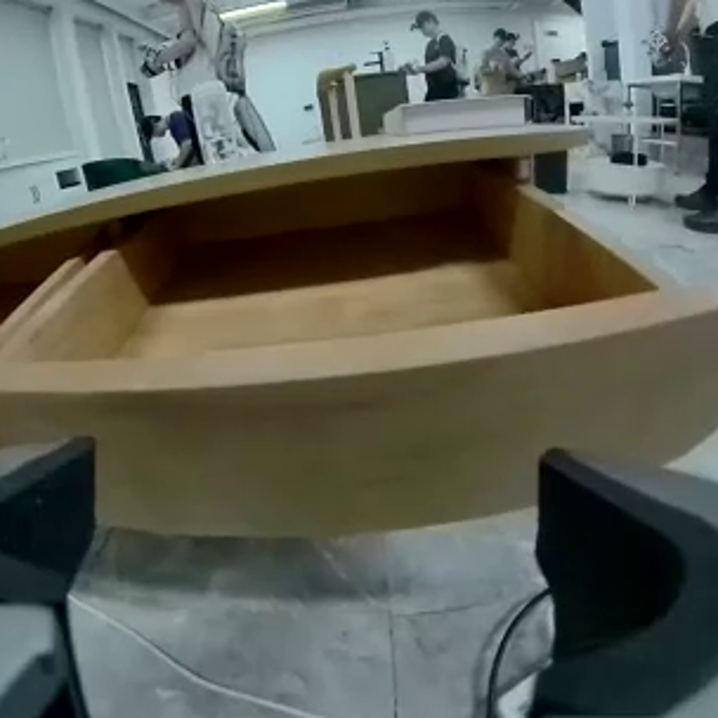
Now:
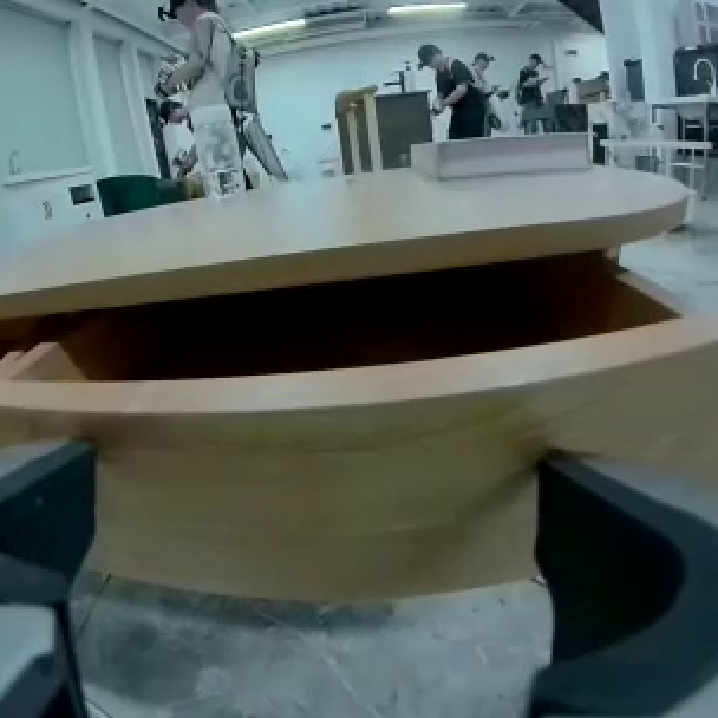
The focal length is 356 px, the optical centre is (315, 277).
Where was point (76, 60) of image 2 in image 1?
[58, 45]
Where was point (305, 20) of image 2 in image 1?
[286, 1]
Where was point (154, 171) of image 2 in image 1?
[138, 154]
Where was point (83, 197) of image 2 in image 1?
[70, 181]
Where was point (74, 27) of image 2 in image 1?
[55, 12]
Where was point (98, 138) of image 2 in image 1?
[81, 122]
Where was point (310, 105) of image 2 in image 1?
[291, 85]
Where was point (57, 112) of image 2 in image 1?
[40, 98]
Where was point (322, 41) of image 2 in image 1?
[302, 22]
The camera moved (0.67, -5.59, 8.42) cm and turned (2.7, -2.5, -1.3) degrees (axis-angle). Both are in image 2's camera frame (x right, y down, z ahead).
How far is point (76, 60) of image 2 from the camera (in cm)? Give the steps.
In image 1: (58, 45)
Lens distortion: too large to triangulate
Estimated depth: about 314.0 cm
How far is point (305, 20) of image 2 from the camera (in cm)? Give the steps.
In image 1: (286, 1)
Lens distortion: too large to triangulate
Estimated depth: about 465.6 cm
